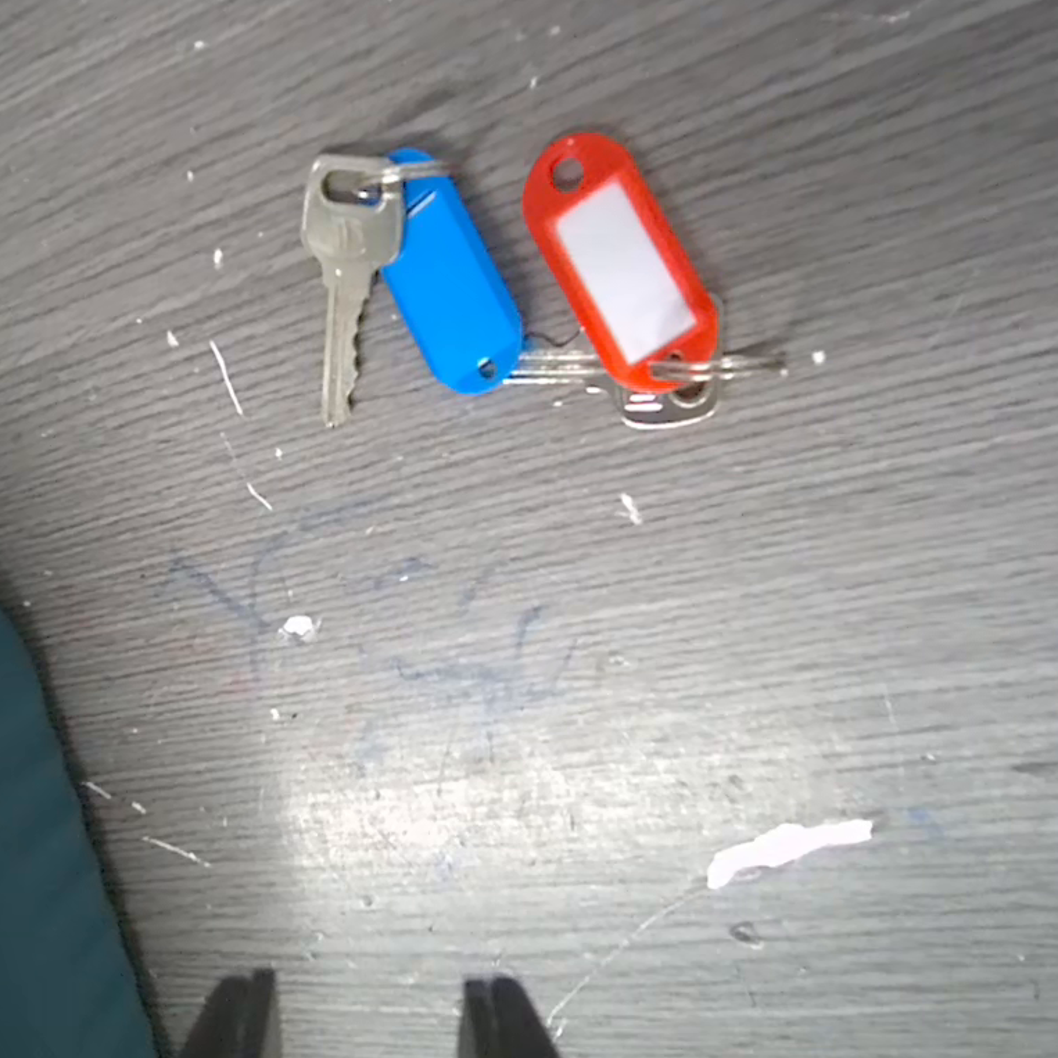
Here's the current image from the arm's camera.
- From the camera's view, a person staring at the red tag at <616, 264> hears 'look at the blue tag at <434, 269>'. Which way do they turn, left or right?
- Left
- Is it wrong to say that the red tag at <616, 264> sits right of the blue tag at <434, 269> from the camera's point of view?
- No
